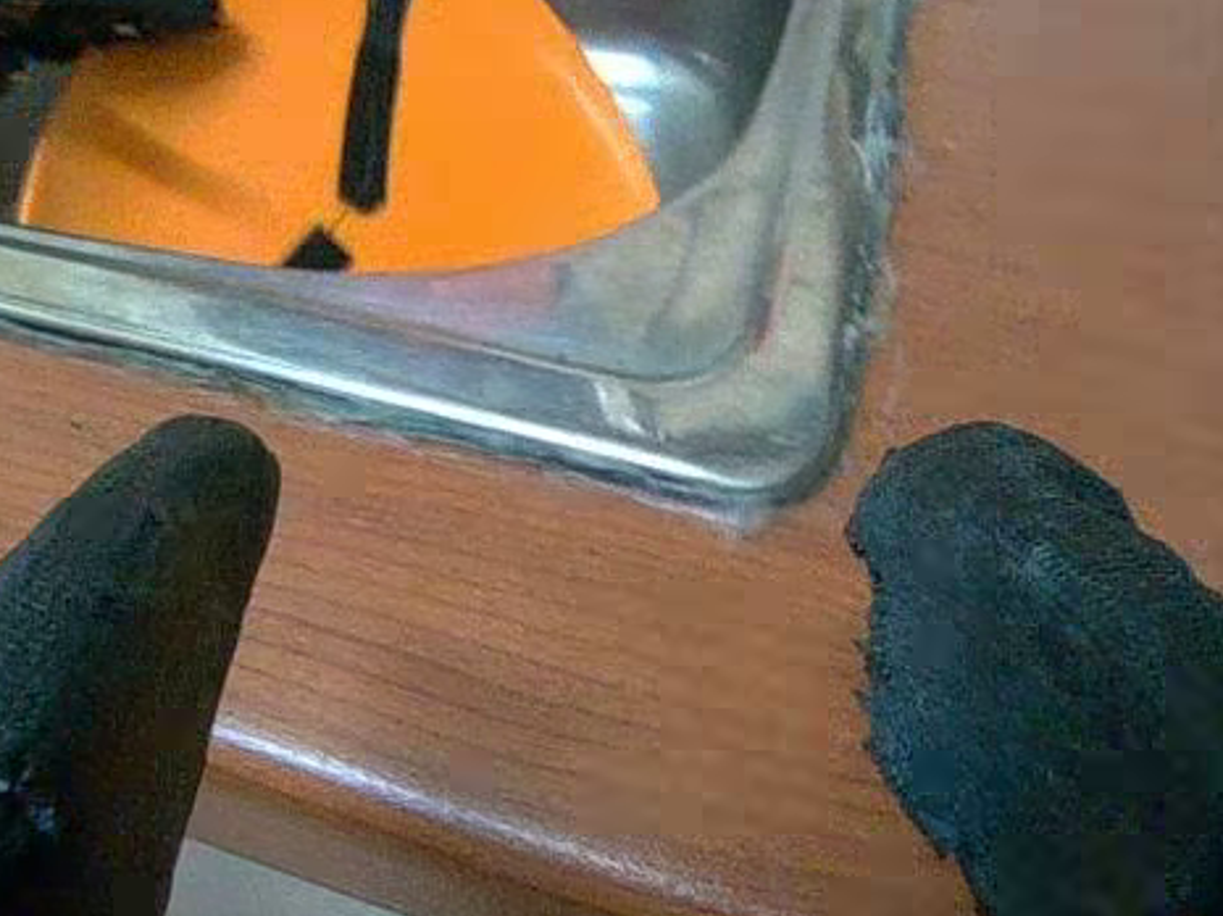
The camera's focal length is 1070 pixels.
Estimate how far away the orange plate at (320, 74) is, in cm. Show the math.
Real size ~ 17.9 cm
Edge pixels: (85, 61), (605, 91)
Size in the image = sqrt((605 - 85)**2 + (91 - 61)**2) = 521 px
Depth = focal length * real size / size in the image = 1070 * 17.9 / 521 = 36.8 cm
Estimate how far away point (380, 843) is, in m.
0.140
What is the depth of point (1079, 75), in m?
0.262
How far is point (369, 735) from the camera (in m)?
0.145
